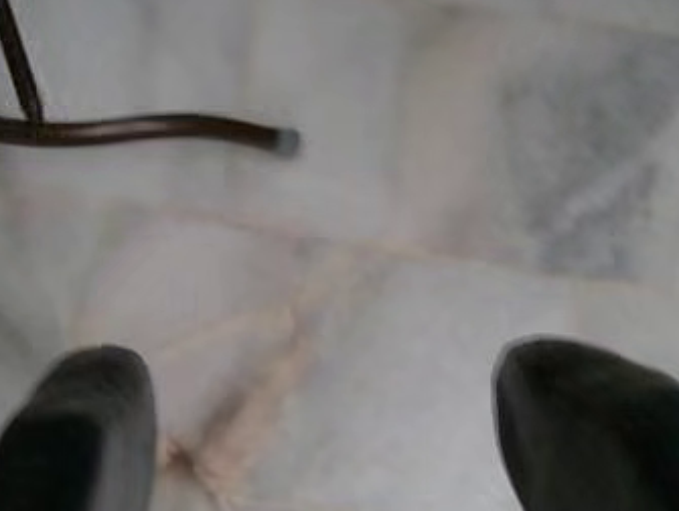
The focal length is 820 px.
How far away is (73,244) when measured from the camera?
76.4cm

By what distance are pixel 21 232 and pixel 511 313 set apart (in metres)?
0.466

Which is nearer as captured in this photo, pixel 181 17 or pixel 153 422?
pixel 153 422

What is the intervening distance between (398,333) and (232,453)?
0.176 m

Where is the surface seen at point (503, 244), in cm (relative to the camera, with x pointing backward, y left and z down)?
(-74.8, -14.2, -0.8)

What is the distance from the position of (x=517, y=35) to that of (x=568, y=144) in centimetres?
13.4

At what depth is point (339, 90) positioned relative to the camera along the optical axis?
829mm

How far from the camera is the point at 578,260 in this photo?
741mm

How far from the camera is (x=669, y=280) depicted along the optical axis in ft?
2.407

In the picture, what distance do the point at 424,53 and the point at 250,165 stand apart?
20.9 centimetres

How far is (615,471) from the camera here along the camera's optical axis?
0.245 ft

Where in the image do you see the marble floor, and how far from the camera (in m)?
[396,29], 0.858 m

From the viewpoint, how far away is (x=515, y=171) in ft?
2.555

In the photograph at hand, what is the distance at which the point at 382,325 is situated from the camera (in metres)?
0.720

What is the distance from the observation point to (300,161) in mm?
791

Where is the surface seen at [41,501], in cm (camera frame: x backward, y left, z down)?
(-5.9, 2.3, 1.9)

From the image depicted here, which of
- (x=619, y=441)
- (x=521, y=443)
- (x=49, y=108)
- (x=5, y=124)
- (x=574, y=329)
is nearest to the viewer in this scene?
(x=619, y=441)

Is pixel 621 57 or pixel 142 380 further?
pixel 621 57
